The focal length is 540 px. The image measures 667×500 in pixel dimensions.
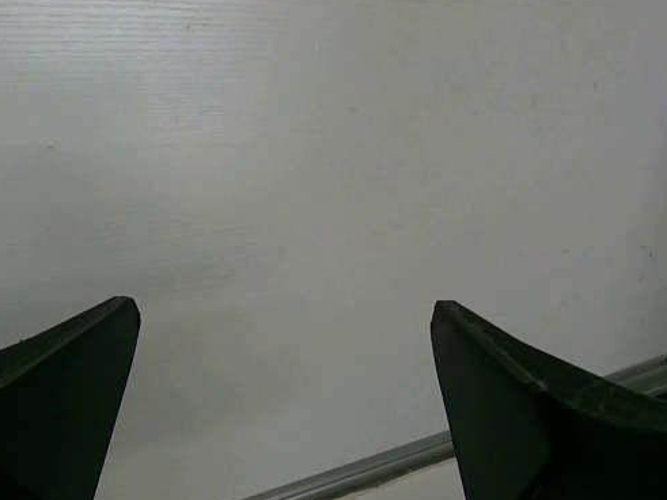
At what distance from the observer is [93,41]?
1.041 ft

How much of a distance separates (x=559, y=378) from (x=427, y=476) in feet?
1.54

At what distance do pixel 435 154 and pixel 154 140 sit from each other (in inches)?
8.91

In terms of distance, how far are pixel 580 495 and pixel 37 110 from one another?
1.118ft

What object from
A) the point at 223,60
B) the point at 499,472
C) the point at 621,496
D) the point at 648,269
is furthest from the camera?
the point at 648,269

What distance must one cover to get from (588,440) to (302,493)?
43.7 centimetres

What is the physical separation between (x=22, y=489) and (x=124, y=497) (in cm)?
34.9

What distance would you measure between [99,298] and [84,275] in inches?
0.74

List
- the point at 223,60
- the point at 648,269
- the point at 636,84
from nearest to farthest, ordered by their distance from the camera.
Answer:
the point at 223,60
the point at 636,84
the point at 648,269

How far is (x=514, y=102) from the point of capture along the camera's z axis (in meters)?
0.47

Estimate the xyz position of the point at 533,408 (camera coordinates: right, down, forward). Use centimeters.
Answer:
(3.2, 2.5, 8.6)

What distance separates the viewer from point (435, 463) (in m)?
0.52

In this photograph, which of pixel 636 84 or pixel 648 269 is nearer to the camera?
pixel 636 84

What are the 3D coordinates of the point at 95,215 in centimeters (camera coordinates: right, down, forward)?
(-15.5, -2.3, 33.9)

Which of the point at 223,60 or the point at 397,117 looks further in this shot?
the point at 397,117

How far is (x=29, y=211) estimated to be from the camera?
321 millimetres

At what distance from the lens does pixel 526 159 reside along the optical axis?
1.617ft

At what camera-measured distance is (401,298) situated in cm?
46.3

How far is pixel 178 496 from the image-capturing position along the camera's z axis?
0.41 m

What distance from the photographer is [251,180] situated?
381 millimetres

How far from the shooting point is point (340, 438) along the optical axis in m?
0.47

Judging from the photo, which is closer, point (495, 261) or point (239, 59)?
point (239, 59)

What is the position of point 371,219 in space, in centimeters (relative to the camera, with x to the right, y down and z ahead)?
(3.0, -2.5, 43.3)
